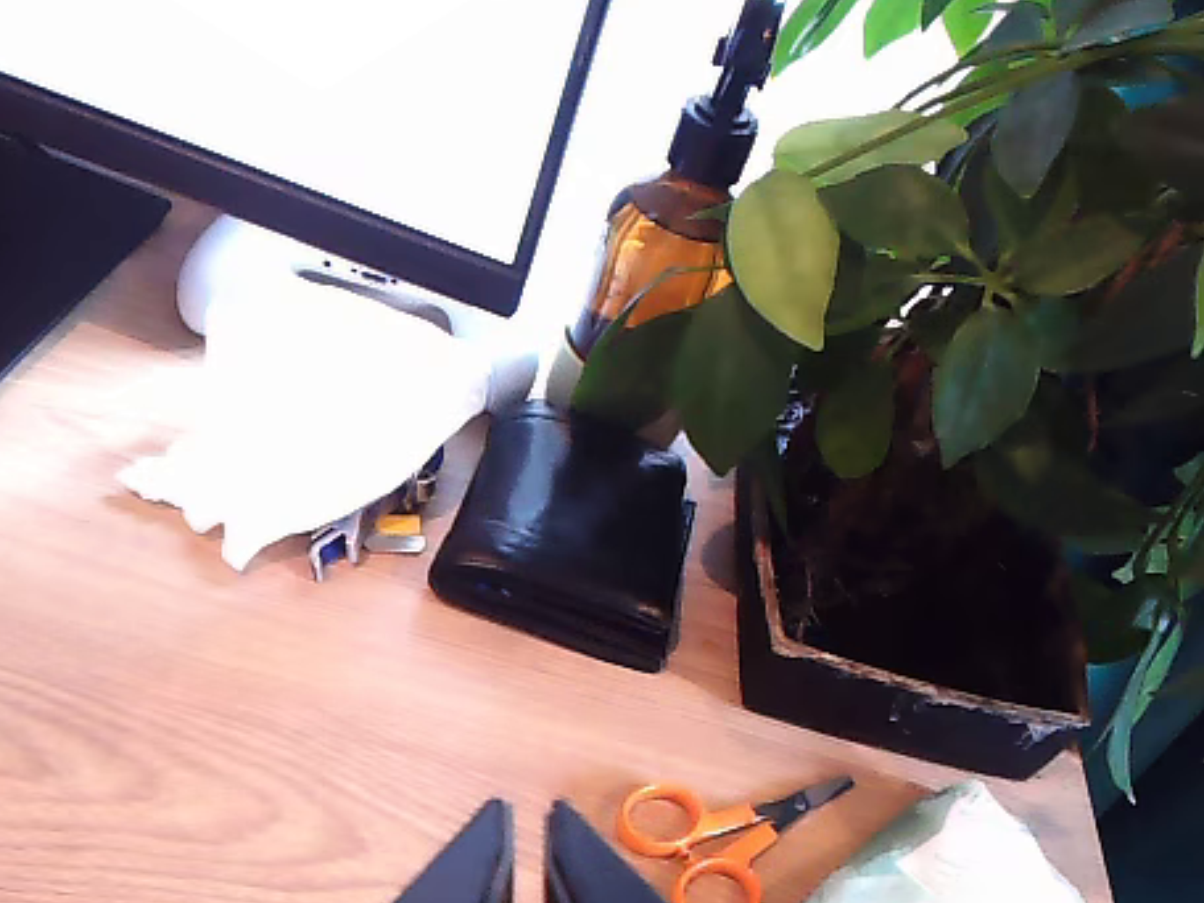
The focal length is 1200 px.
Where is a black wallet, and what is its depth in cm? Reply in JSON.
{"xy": [563, 545], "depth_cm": 45.4}
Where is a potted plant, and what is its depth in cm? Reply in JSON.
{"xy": [1062, 334], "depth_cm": 32.4}
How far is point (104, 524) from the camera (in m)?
0.442
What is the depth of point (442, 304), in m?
0.497
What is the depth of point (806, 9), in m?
0.457
